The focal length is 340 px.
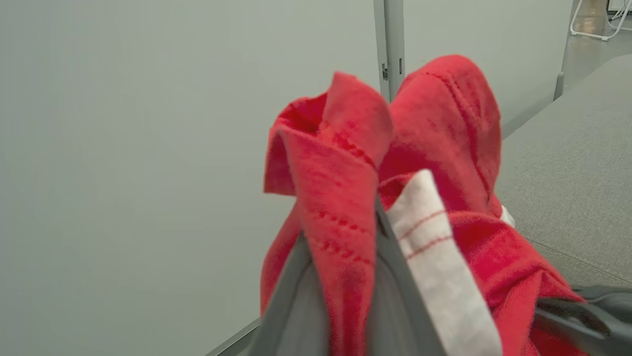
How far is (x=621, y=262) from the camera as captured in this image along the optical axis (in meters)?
0.376

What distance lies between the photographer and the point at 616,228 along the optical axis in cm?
40.3

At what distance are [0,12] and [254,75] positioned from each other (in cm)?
30.0

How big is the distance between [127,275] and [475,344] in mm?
552

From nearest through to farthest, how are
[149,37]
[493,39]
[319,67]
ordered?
[149,37]
[319,67]
[493,39]

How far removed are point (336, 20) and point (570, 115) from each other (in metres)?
0.529

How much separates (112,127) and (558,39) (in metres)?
1.417

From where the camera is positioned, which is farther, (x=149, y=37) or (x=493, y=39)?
(x=493, y=39)

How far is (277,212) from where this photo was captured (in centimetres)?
65.5

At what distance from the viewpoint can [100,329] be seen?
20.45 inches

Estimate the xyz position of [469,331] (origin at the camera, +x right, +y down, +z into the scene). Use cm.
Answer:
(3.7, 3.7, 7.9)

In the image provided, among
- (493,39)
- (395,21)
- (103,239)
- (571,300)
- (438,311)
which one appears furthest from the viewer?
(493,39)

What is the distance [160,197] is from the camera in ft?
1.678

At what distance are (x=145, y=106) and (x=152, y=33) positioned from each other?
3.68 inches

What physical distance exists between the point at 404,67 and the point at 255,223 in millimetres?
466

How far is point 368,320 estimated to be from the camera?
0.238 ft

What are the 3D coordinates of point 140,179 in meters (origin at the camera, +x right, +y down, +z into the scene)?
(-0.244, 0.002, 0.485)

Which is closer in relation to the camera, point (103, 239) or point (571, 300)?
point (571, 300)

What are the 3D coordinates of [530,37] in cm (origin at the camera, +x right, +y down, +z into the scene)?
(68.7, -45.0, 102.0)

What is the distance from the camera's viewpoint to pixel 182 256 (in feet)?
1.850

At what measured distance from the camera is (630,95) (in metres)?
0.688

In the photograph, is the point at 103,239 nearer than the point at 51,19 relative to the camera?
No

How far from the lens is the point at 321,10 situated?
573mm
